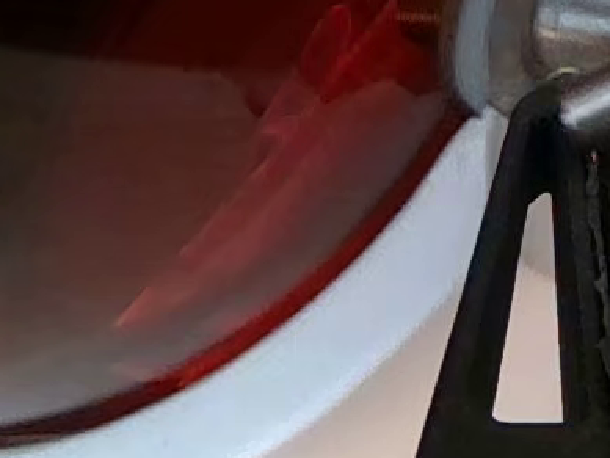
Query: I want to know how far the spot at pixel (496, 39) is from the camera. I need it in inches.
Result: 5 inches
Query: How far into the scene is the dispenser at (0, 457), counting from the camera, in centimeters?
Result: 15 centimeters
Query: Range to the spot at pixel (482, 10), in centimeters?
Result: 12 centimeters
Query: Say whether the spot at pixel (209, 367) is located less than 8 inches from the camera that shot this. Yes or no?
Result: yes
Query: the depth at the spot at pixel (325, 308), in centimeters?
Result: 13 centimeters
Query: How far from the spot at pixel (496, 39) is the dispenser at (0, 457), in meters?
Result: 0.09 meters
